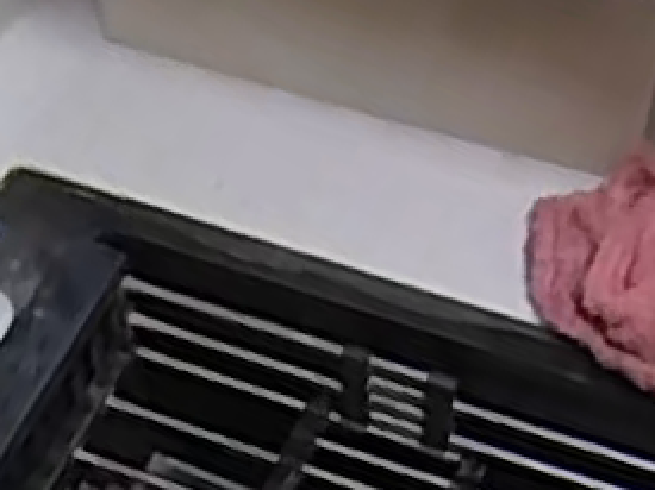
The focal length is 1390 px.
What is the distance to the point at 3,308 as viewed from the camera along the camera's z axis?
71.1 centimetres

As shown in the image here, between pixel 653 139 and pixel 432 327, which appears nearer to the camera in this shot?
pixel 432 327

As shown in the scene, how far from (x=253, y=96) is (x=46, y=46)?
0.419 feet

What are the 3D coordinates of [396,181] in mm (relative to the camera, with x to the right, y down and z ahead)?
(38, -35, 772)

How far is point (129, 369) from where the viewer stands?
2.537 feet

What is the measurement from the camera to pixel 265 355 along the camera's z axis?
728 mm

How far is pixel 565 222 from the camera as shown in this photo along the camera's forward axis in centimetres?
70.7

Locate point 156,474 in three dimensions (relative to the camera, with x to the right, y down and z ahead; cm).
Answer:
(-9.0, 12.0, 73.2)

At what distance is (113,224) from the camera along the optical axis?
747 mm

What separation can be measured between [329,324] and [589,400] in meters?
0.136

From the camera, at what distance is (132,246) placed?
738 millimetres

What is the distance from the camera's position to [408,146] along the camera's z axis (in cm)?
77.1

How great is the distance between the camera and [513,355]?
0.688 metres

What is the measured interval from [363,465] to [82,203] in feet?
0.680

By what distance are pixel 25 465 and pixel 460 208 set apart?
0.265m

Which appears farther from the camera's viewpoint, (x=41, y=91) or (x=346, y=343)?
(x=41, y=91)

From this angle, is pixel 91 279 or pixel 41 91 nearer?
pixel 91 279

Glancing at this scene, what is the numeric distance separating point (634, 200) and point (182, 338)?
0.253m

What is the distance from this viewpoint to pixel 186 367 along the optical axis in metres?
0.772

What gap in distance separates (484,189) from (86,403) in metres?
0.243

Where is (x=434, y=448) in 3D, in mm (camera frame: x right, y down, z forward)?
(56, 107, 731)
